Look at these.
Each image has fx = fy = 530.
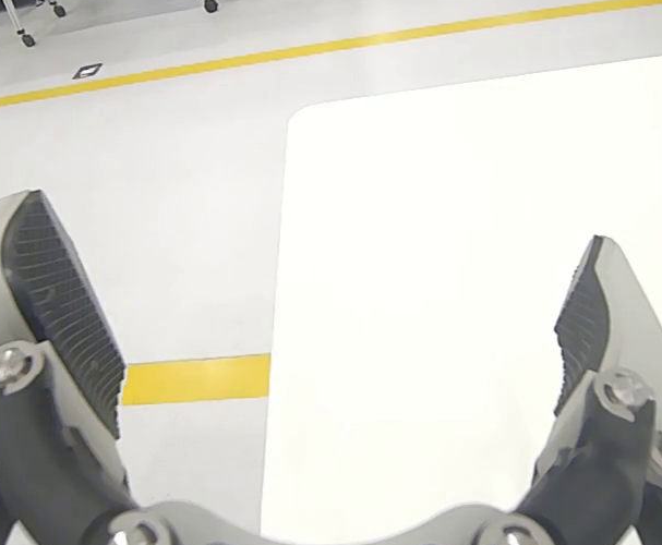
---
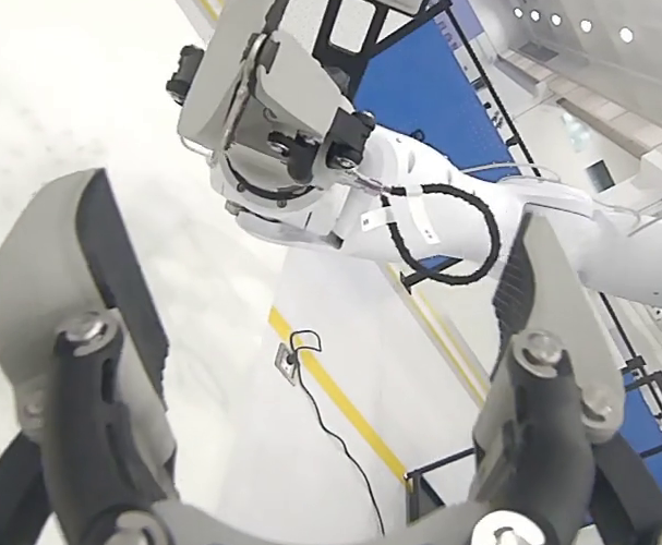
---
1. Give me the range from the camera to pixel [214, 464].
Pixel [214, 464] sits about 0.4 m away.
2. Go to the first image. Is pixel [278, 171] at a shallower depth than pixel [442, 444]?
no
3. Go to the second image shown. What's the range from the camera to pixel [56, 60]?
Looks like 0.4 m.
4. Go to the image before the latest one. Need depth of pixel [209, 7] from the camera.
2.5 m or so.
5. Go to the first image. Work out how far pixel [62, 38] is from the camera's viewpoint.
Somewhere near 2.7 m.
